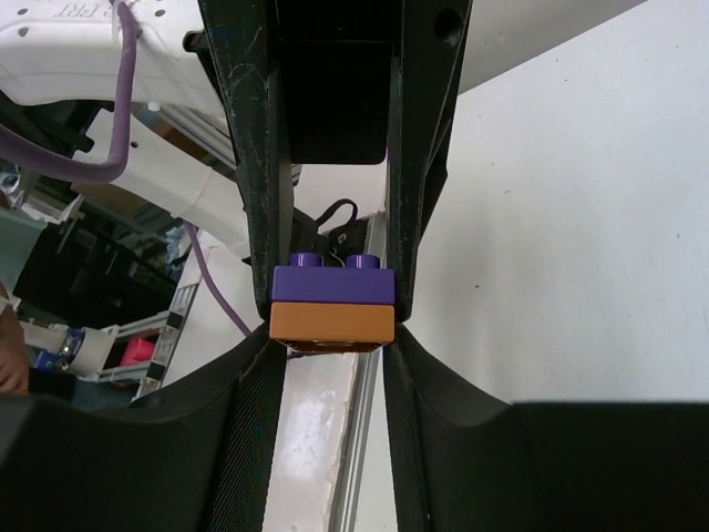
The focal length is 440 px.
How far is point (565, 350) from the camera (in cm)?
36.3
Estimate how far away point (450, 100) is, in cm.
14.5
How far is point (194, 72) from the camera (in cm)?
25.6
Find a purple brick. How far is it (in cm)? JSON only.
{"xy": [296, 283], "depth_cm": 11.2}
